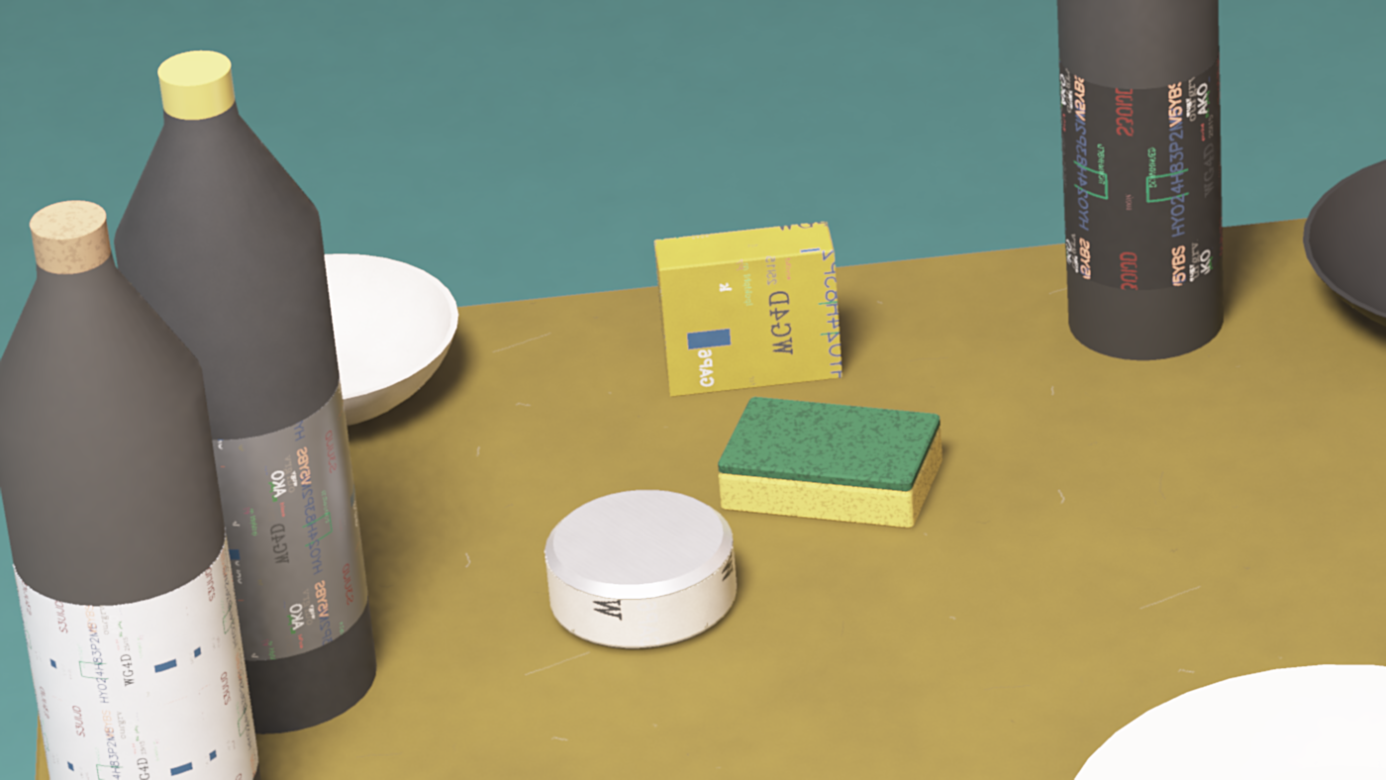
the depth at pixel (1222, 302) in metres? Around 2.44 m.
Estimate the real-world distance between pixel (201, 106) and pixel (205, 322). Answer in metres. Around 0.09 m.
distance from the sponge seen at (831, 461) to the can seen at (641, 569) in metres? Around 0.13 m.
What distance separates the bottle seen at (262, 389) from the box seen at (748, 309) in metres? Around 0.35 m.
For the log: distance between pixel (1222, 302) and pixel (620, 510) in metres? Around 0.34 m.
